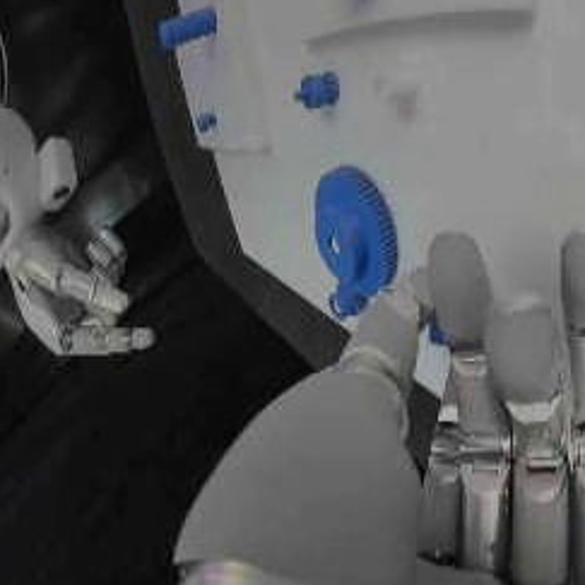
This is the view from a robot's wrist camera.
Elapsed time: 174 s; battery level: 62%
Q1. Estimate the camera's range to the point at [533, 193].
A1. 0.103 metres.

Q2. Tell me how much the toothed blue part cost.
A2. I can't tell its price from the photo.

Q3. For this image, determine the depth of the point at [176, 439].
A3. 0.827 metres.

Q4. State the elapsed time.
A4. The elapsed time is 174 s.

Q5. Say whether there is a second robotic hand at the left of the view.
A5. Yes, there is.

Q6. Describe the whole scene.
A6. A grey robotic hand with metallic finger joints reaches over a pale work surface holding several blue parts, including a large toothed gear. Another robotic hand is visible at the left against a dark background.

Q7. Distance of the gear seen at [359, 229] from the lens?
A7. 0.184 metres.

